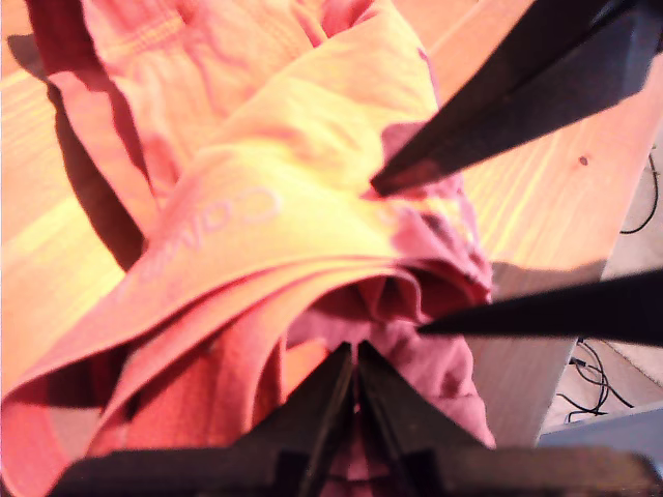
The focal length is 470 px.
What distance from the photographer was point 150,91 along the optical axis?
0.141 m

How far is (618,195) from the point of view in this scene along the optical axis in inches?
9.90

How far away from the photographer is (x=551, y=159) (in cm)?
24.1

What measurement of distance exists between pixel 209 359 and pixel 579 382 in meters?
1.374

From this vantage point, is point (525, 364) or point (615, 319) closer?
point (615, 319)

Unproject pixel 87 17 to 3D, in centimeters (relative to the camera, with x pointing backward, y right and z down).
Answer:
(-13.8, -7.5, -7.1)

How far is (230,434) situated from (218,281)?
0.030m

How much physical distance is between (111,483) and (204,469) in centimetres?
1.0

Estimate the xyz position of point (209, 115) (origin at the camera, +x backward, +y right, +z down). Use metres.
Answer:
(-0.145, -0.041, -0.044)

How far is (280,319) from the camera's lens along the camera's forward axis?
9.1 cm

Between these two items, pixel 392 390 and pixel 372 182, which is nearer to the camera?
pixel 392 390

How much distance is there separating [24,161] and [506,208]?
7.34 inches

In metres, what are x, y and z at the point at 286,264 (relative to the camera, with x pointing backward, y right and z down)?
(-0.095, -0.012, 0.001)

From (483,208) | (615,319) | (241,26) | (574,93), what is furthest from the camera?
(483,208)

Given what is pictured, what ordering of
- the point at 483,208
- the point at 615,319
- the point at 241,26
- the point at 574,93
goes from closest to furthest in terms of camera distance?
1. the point at 615,319
2. the point at 574,93
3. the point at 241,26
4. the point at 483,208

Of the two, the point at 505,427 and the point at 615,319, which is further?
the point at 505,427

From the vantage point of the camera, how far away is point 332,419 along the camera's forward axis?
0.092 m

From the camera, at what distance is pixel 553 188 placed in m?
0.233

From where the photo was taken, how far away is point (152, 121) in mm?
137

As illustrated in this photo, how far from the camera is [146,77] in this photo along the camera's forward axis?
14.3 centimetres

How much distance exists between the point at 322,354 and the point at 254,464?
0.068 meters

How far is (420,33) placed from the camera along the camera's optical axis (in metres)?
0.242
